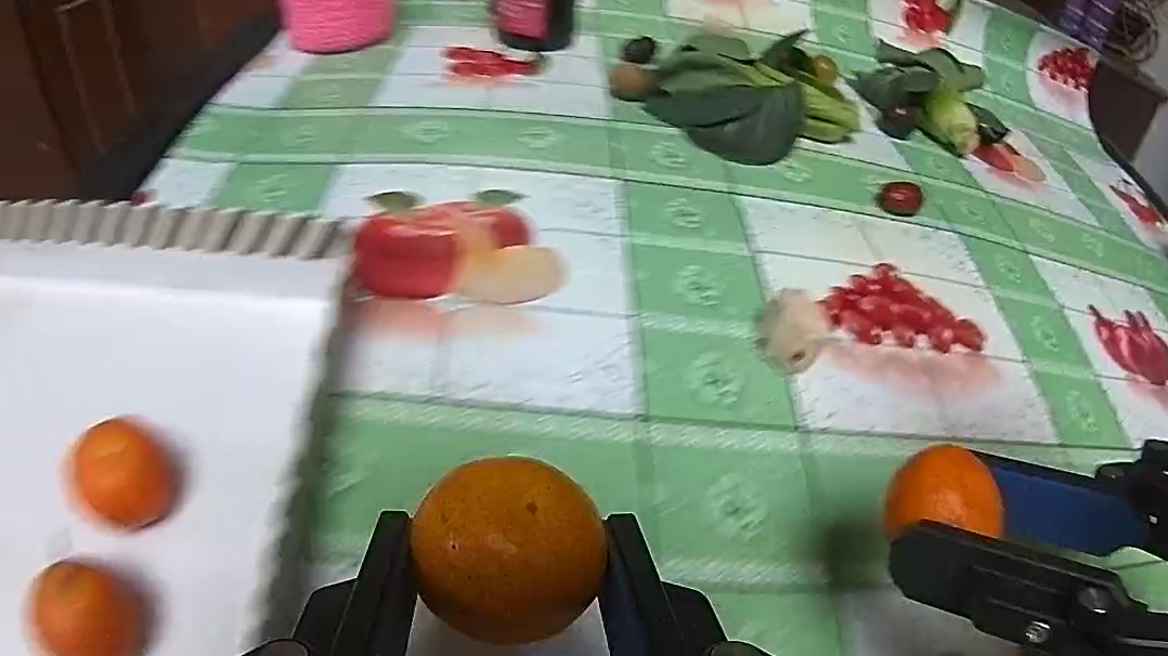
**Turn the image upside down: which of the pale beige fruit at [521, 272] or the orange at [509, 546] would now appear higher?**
the orange

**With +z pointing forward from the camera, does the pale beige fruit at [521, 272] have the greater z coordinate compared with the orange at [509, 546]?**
yes

